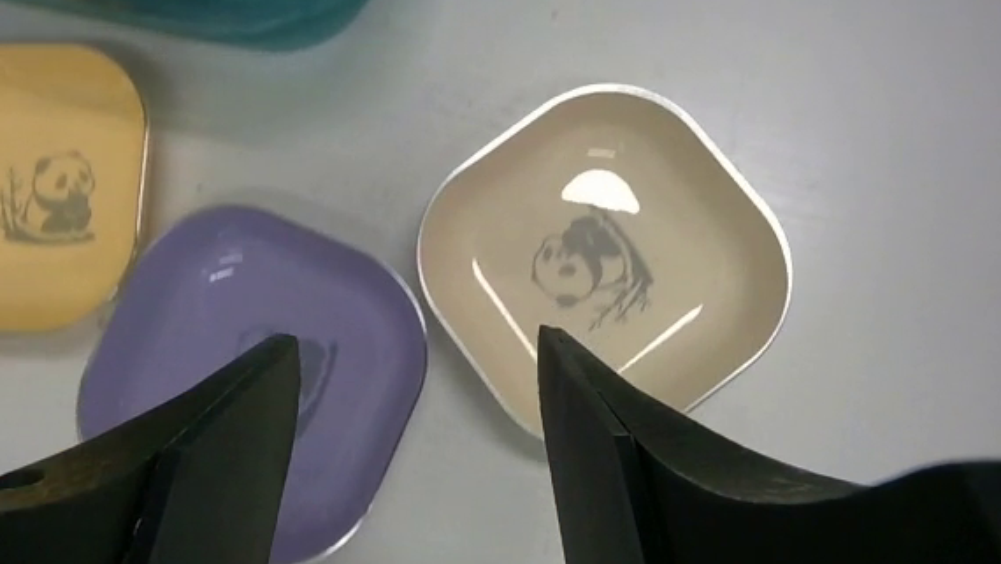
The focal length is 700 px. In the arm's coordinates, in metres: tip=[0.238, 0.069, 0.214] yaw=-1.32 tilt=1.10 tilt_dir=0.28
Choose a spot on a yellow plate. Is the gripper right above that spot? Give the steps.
Yellow plate: at (11, 146)
Going straight down, the gripper lands at: (458, 383)
Error right in the picture ≈ -0.236 m
Error up in the picture ≈ 0.127 m
Picture right, in the arm's axes = (cos(yaw), sin(yaw)) = (cos(-1.32), sin(-1.32)) = (0.248, -0.969)
Picture up, in the arm's axes = (-sin(yaw), cos(yaw)) = (0.969, 0.248)
Move = error right * picture right + error up * picture up = -0.236 * (0.248, -0.969) + 0.127 * (0.969, 0.248) = (0.065, 0.260) m
Target = tip + move = (0.238, 0.069) + (0.065, 0.260) = (0.303, 0.329) m
Length of the move = sqrt(0.065^2 + 0.260^2) = 0.268 m
Lined up (within 0.02 m)? 0.268 >= 0.02, so no
